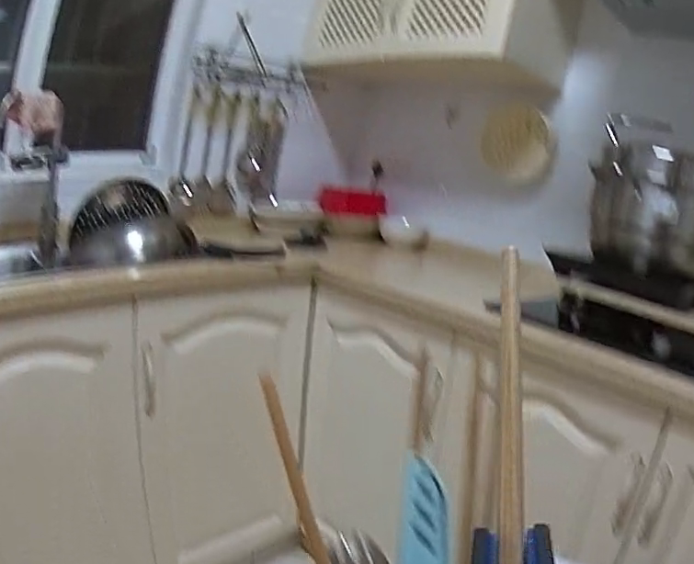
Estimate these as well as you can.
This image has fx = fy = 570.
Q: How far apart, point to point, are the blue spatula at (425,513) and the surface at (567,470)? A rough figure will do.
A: ~71 cm.
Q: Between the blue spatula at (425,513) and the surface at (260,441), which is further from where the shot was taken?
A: The surface at (260,441).
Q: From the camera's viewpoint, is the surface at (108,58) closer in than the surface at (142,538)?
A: No.
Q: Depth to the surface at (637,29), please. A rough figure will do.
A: ~124 cm.
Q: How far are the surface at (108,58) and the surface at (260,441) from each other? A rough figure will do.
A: ~115 cm.
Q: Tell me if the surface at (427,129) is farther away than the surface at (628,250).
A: Yes.
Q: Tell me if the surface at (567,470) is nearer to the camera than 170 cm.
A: Yes.
